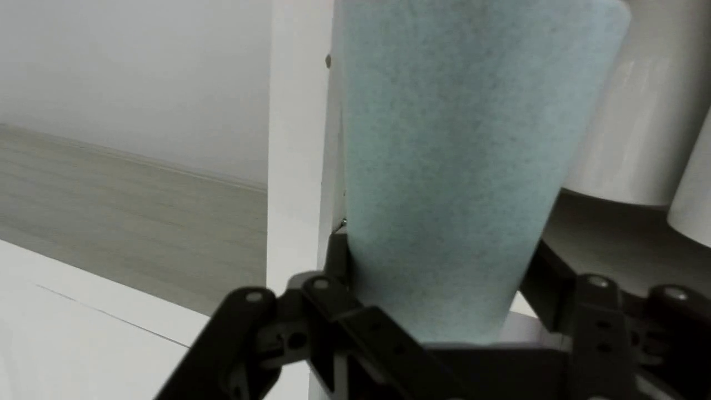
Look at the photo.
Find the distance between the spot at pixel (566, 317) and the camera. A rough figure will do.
12 cm.
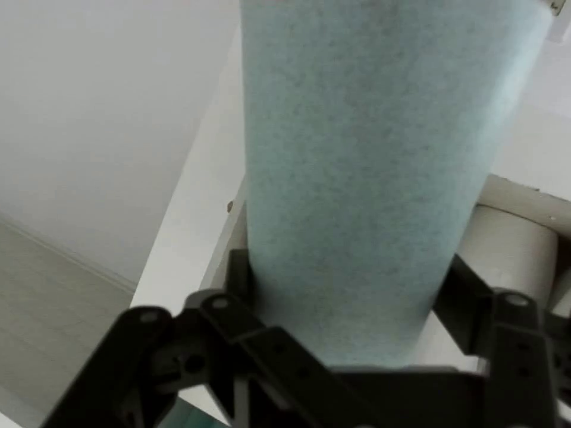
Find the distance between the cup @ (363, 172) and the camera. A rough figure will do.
11 cm.
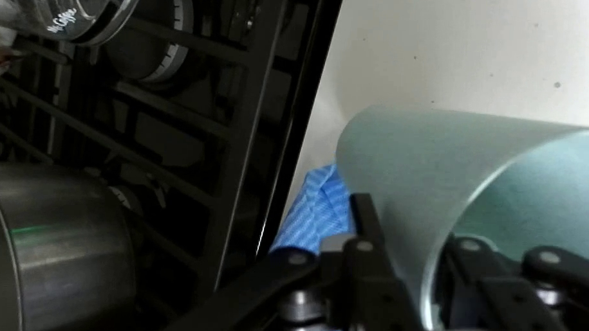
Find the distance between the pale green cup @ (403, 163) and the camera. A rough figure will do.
16 cm.
